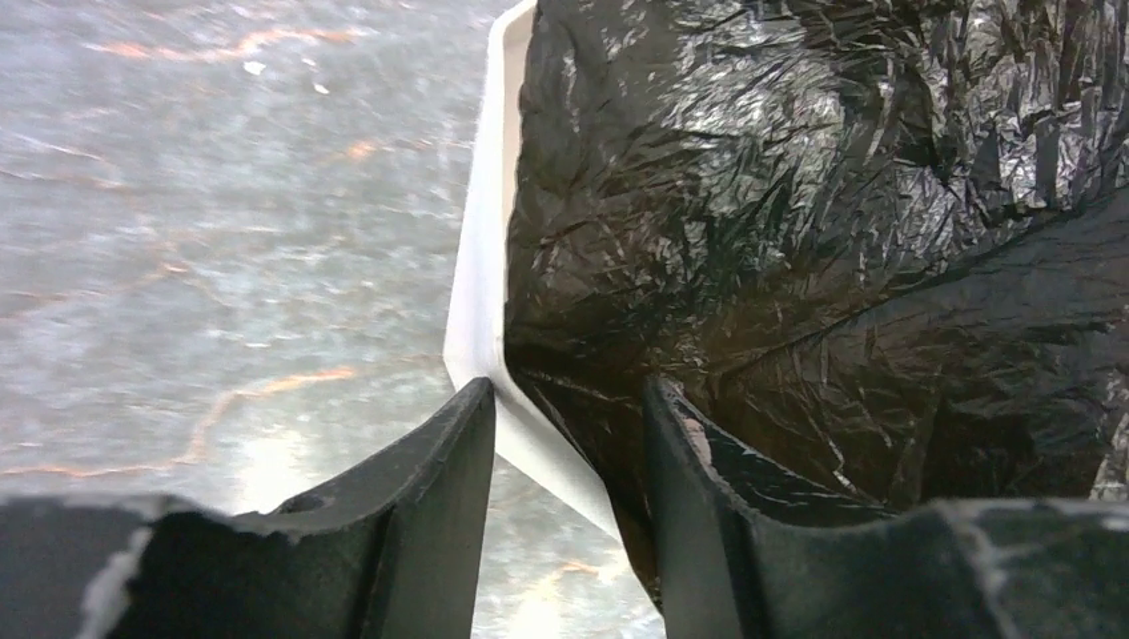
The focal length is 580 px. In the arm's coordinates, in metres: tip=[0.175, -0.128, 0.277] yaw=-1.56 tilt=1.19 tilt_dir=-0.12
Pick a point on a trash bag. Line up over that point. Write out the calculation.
Trash bag: at (923, 133)
Where the gripper would land: (566, 393)
Offset right in the image: about 0.133 m
Offset up in the image: about 0.098 m
Image right, in the arm's axes = (cos(yaw), sin(yaw)) = (cos(-1.56), sin(-1.56)) = (0.011, -1.000)
Image up, in the arm's axes = (-sin(yaw), cos(yaw)) = (1.000, 0.011)
Move = offset right * image right + offset up * image up = 0.133 * (0.011, -1.000) + 0.098 * (1.000, 0.011) = (0.099, -0.132) m
Goal = tip + move = (0.175, -0.128) + (0.099, -0.132) = (0.274, -0.260) m
Distance to move = sqrt(0.099^2 + (-0.132)^2) = 0.165 m
Lined up before moving (within 0.02 m)? 0.165 >= 0.02, so no
